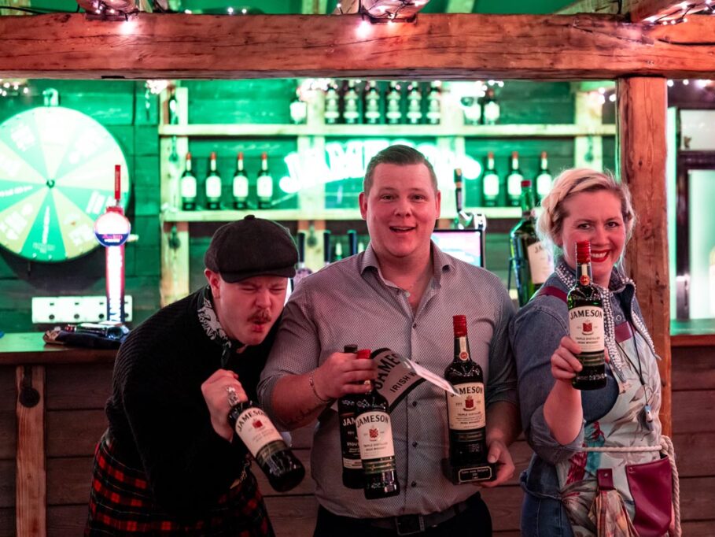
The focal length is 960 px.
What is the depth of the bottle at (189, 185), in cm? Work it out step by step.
Endpoints: (188, 152), (188, 210)
Physical span ≈ 29.9 cm
Span in pixels = 210 - 152 = 58 px
Distance = focal length · physical span / span in pixels = 960 · 29.9 / 58 = 494.9 cm
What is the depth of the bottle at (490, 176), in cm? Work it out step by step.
Endpoints: (490, 151), (490, 206)
Physical span ≈ 28.9 cm
Span in pixels = 206 - 151 = 55 px
Distance = focal length · physical span / span in pixels = 960 · 28.9 / 55 = 504.4 cm
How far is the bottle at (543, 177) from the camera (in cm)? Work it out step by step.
Endpoints: (547, 153), (537, 204)
Physical span ≈ 28.0 cm
Span in pixels = √((547 - 537)² + (204 - 153)²) = 52 px
Distance = focal length · physical span / span in pixels = 960 · 28.0 / 52 = 516.9 cm
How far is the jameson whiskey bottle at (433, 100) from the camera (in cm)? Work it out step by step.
Endpoints: (434, 81), (433, 124)
Physical span ≈ 22.8 cm
Span in pixels = √((434 - 433)² + (124 - 81)²) = 43 px
Distance = focal length · physical span / span in pixels = 960 · 22.8 / 43 = 509.0 cm
